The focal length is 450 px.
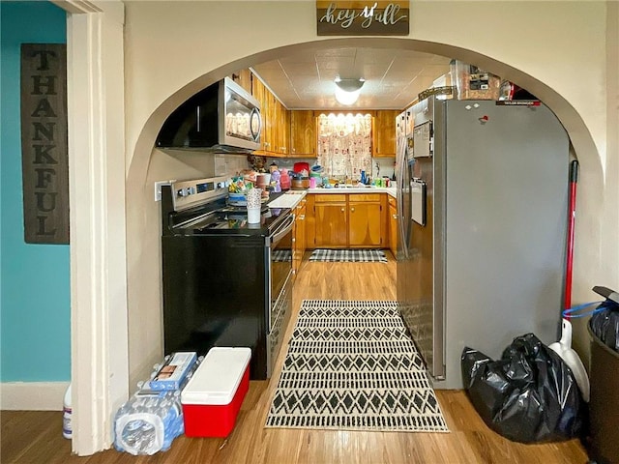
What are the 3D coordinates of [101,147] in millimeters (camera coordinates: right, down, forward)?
(-840, -341, 1808)

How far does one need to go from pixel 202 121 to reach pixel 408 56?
2.02 m

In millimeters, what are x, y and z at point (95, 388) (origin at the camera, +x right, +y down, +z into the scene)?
(-884, 645, 1853)

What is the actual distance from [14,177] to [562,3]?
264 centimetres

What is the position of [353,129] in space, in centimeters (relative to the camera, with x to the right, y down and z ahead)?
(67, -156, 678)

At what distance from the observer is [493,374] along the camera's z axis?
2.06 meters

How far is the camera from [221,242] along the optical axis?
247 centimetres

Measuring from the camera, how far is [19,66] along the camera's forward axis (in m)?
2.08

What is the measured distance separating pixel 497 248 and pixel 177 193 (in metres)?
1.76

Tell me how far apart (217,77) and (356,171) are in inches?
194

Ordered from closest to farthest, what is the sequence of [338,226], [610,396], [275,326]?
[610,396], [275,326], [338,226]

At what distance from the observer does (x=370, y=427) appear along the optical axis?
205 cm

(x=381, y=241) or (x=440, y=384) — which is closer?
(x=440, y=384)

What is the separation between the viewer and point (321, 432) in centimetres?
202

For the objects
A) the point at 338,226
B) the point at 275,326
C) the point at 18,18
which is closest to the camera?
the point at 18,18

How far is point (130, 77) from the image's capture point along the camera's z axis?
2.03 meters

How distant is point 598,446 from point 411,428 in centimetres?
72

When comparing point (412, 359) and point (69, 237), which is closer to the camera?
point (69, 237)

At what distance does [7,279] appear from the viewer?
2.17 m

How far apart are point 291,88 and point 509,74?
3217 mm

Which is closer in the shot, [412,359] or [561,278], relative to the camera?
[561,278]

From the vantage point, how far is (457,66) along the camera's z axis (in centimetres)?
243

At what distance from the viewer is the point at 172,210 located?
2480 millimetres
